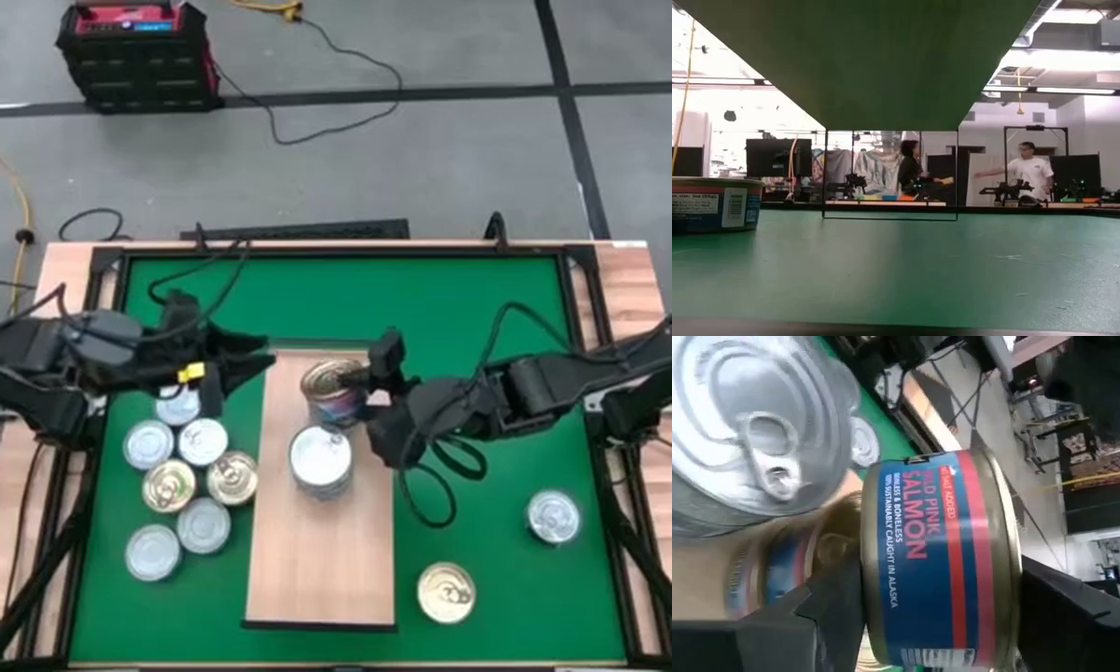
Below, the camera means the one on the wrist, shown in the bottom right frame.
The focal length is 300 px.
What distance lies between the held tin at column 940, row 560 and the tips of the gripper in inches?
That's about 1.0in.
